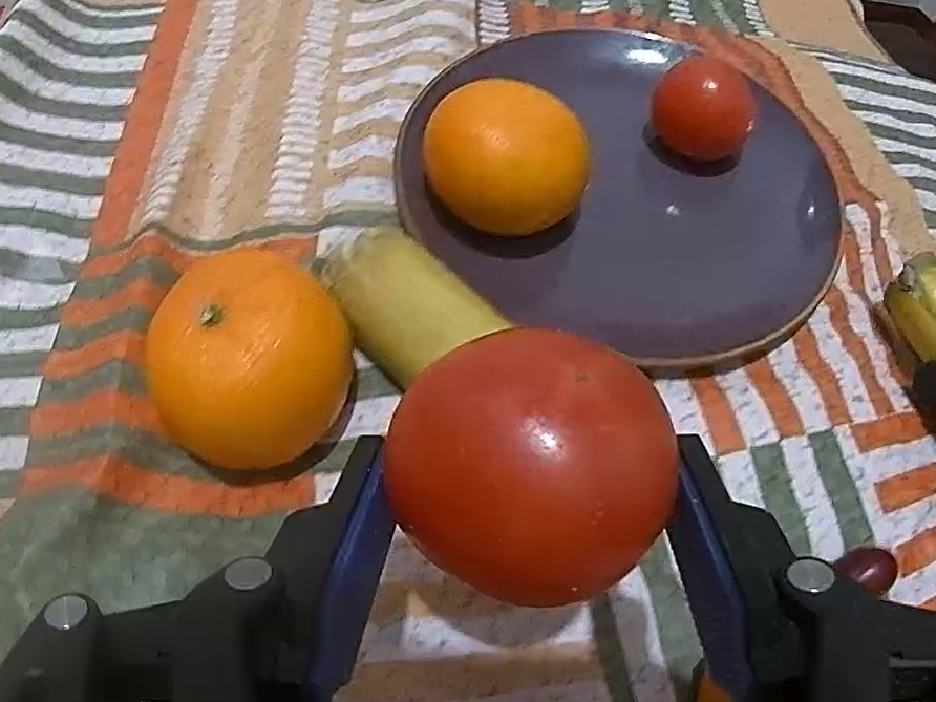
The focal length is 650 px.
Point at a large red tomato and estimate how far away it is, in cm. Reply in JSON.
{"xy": [528, 450], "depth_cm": 8.8}
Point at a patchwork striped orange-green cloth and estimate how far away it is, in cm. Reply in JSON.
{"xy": [213, 52], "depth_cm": 30.1}
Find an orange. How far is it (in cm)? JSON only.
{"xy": [248, 341], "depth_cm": 16.3}
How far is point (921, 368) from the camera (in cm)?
21.7
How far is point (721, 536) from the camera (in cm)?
8.2
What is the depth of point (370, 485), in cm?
9.6
